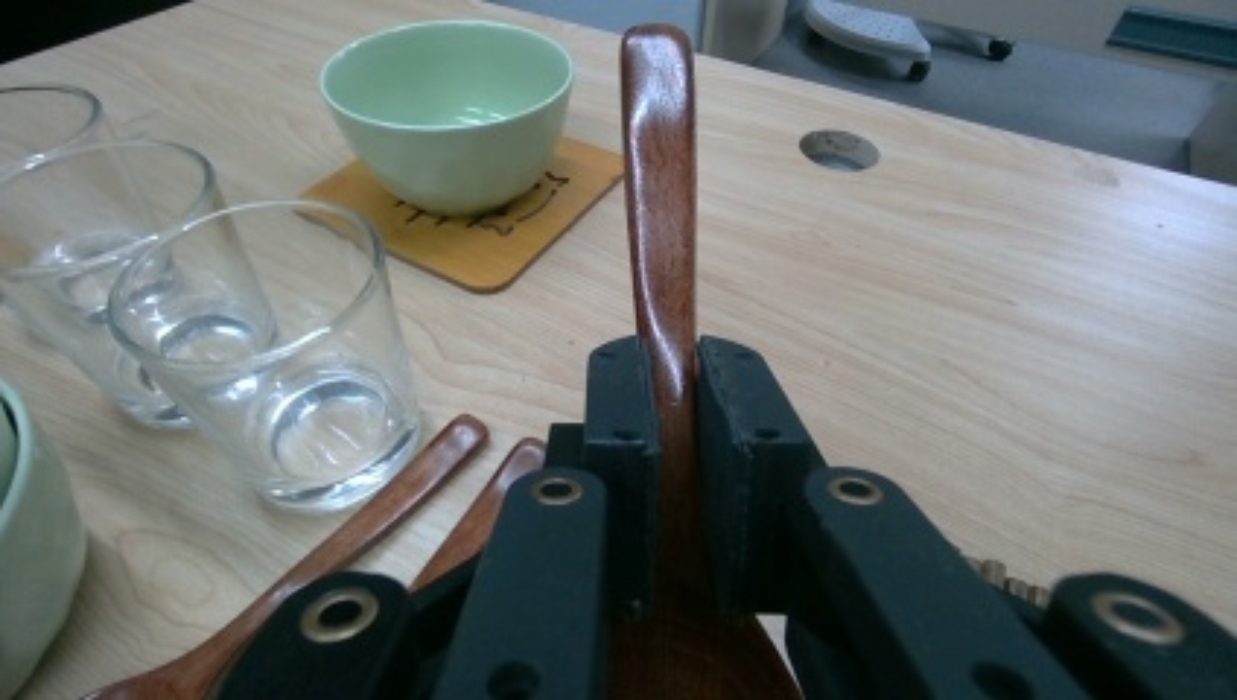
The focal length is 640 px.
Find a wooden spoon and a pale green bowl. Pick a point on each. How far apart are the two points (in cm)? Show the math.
Wooden spoon: pixel (374, 517), depth ≈ 21.5 cm
Pale green bowl: pixel (444, 91), depth ≈ 36.0 cm
Difference in the image plane ≈ 20.5 cm
Depth difference = 36.0 - 21.5 = 14.5 cm
Total distance = √(difference in the image plane² + depth difference²) = √(20.5² + 14.5²) = 25.1 cm
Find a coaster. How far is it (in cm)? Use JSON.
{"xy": [474, 249], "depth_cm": 31.6}
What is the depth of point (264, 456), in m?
0.193
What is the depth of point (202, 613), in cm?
19.8
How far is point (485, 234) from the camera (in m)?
0.324
